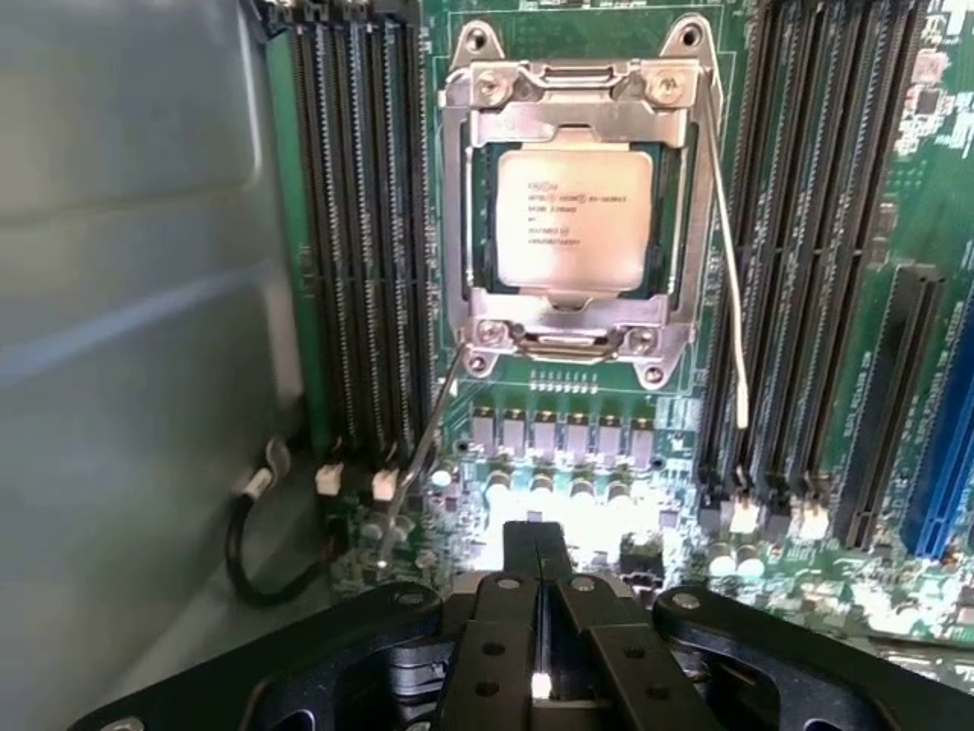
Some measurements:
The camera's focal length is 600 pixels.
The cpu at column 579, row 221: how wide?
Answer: For the cpu at column 579, row 221, the width is 4.4 centimetres.
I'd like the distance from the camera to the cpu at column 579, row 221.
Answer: The cpu at column 579, row 221 appears at a camera distance of 17.0 centimetres.
